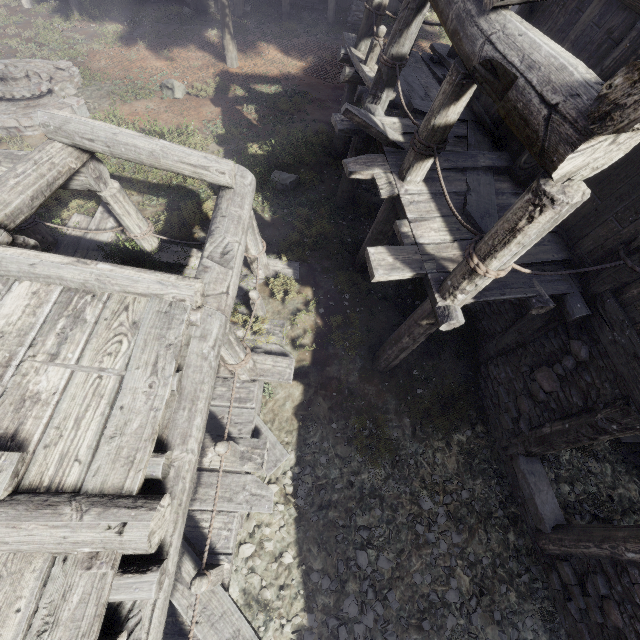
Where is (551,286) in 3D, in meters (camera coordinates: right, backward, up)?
(3.29, -4.55, 0.48)

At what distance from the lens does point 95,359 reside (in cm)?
305

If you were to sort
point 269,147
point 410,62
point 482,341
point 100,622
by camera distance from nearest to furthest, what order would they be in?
point 100,622
point 482,341
point 410,62
point 269,147

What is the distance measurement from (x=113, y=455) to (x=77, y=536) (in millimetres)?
568

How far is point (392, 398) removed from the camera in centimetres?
672

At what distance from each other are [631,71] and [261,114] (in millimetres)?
11102

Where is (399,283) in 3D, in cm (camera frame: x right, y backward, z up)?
(183, -735, 84)

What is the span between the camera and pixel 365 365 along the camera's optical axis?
6660 millimetres

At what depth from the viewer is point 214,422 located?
17.9 ft

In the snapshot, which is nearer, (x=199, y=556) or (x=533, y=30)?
(x=533, y=30)

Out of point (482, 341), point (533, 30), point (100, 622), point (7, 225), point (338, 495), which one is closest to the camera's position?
point (100, 622)

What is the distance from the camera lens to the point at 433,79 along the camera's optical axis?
7.66 metres

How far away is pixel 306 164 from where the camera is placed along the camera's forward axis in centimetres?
983

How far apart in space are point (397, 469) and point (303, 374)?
2684mm

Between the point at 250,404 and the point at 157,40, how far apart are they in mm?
16561

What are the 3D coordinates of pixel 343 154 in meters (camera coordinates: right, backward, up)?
(0.74, -10.03, 5.19)

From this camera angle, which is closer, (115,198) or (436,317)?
(436,317)

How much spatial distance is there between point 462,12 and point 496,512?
26.6 ft

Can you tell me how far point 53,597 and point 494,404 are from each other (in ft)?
22.2

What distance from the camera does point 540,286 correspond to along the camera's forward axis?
178 inches

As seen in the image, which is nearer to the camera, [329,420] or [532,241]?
[532,241]

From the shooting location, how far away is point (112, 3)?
574 inches

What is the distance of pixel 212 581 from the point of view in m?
3.96
